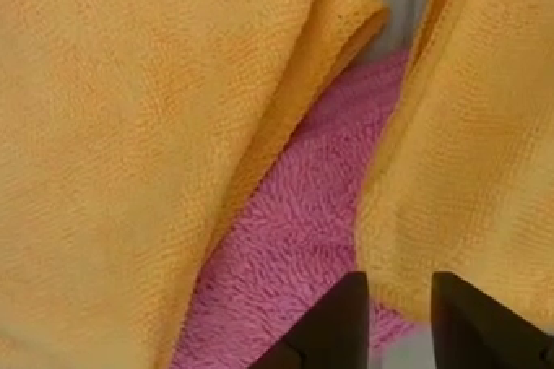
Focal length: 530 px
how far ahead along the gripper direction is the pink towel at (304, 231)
Roughly 51 mm.
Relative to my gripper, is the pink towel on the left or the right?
Left.
